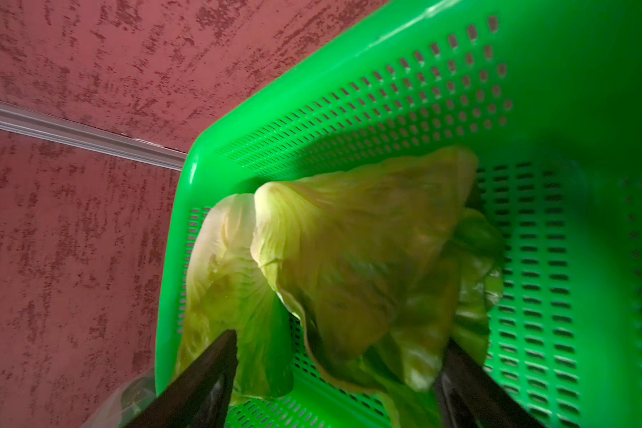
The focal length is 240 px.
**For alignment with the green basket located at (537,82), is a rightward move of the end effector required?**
Yes

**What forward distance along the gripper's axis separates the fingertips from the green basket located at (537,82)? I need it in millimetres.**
Around 59 mm to go.

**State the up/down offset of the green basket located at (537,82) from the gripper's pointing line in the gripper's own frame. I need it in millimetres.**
Offset is 87 mm up.

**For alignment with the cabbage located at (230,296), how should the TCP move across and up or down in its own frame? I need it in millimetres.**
Move 77 mm left and 53 mm down.

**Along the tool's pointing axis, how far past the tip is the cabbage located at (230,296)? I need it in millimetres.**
77 mm or so.

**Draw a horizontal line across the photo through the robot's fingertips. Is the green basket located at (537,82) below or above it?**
The green basket located at (537,82) appears above the robot's fingertips in the photo.

